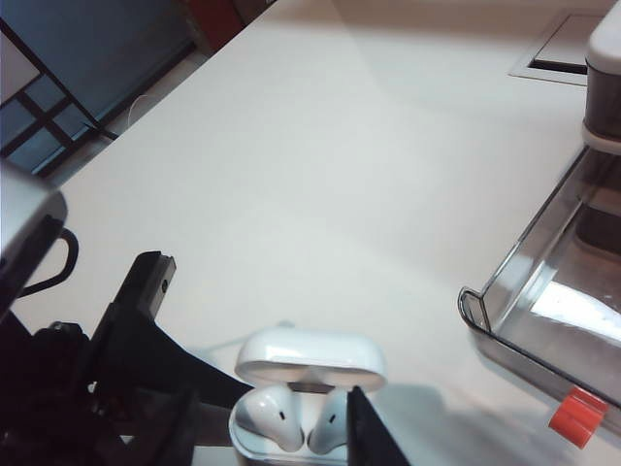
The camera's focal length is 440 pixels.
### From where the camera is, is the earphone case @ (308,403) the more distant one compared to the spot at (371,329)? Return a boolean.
false

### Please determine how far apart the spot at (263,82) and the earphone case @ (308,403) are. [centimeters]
around 58.3cm

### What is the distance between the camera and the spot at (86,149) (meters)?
around 2.546m

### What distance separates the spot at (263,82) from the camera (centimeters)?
around 64.0cm

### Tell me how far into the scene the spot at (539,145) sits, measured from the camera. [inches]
around 15.1in

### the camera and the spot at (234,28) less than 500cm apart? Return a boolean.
true

